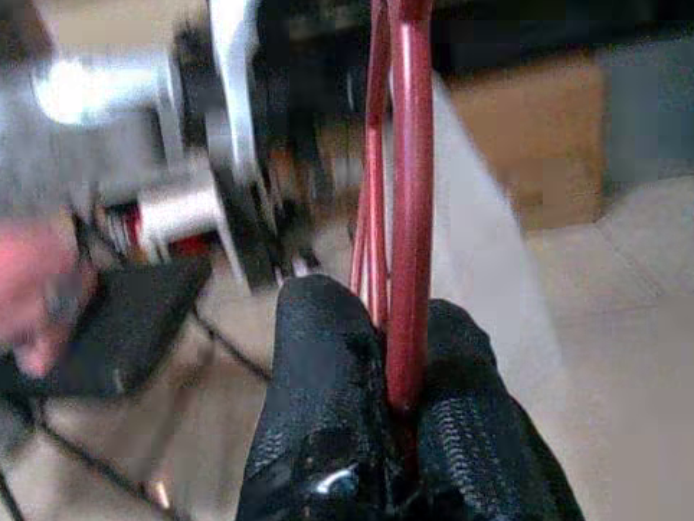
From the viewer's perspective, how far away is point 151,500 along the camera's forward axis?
0.94 m

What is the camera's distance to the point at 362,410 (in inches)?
2.38

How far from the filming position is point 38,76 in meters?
0.27

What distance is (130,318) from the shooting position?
91.4 centimetres

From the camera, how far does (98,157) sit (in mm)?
279

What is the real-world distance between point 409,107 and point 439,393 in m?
0.03

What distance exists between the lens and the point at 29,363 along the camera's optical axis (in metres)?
0.89

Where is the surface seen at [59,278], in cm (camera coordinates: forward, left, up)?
(80.9, 40.9, -2.6)

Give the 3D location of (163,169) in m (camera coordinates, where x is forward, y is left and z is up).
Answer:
(0.285, 0.091, 0.045)

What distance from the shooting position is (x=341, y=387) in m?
0.06

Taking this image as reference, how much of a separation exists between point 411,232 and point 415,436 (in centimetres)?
2.2

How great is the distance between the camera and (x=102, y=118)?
0.888 ft

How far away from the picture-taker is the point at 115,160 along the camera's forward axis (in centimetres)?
28.0

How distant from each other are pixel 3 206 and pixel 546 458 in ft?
0.96

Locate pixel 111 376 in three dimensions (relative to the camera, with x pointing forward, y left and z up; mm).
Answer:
(854, 354, -175)
